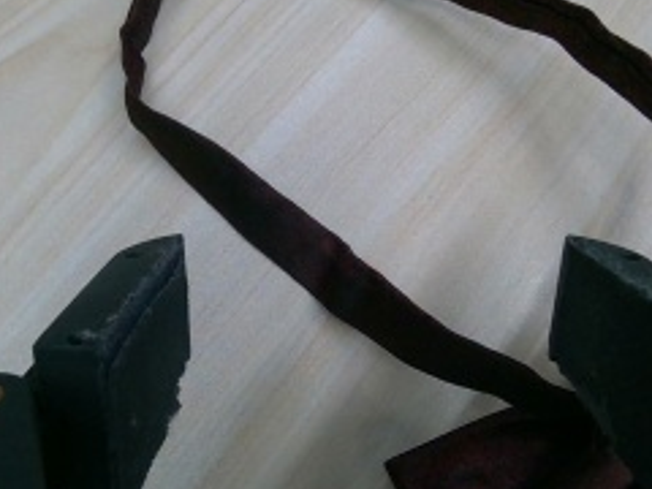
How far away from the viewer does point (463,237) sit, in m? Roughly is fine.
0.15
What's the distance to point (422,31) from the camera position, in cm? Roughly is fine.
17
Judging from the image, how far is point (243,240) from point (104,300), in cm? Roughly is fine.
7
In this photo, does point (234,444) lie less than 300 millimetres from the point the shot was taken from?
yes
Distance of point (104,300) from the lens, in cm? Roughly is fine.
8
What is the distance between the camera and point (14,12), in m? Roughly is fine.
0.17
